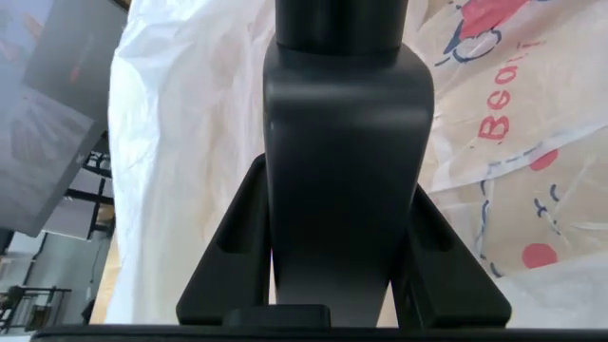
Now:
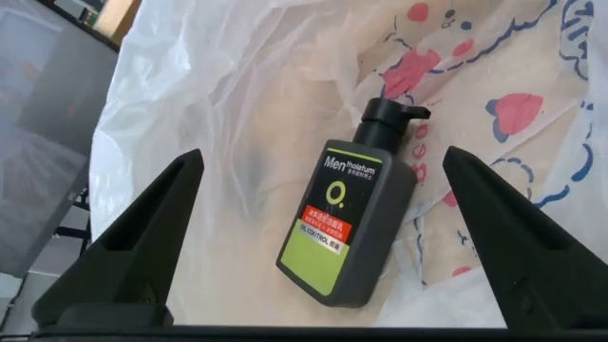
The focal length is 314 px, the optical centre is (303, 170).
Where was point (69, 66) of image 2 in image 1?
[72, 21]
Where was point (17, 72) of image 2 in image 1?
[18, 26]
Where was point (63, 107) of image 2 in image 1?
[67, 66]
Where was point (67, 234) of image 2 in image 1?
[80, 197]
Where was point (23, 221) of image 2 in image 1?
[33, 182]
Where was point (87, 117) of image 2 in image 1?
[93, 77]
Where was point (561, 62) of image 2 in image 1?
out of view
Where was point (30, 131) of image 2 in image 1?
[36, 90]
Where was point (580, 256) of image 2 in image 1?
on the gripper
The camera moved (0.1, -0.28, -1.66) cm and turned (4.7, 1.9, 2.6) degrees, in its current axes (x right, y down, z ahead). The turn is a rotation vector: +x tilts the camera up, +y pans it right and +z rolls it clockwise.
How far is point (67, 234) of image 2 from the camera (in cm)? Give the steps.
Match in image 1: (80, 197)
Lens distortion: small
With the camera's turn undone = (80, 197) rotated by (-4.7, -1.9, -2.6) degrees = (63, 235)
Disparity in x = 63 - 67 = -4 px, too small to triangulate
Depth ≈ 86.6 cm
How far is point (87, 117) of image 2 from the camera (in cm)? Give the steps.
Match in image 1: (93, 77)
Lens distortion: small
With the camera's turn undone = (93, 77) rotated by (-4.7, -1.9, -2.6) degrees = (78, 112)
Disparity in x = 78 - 87 = -9 px, too small to triangulate
Depth ≈ 39.4 cm
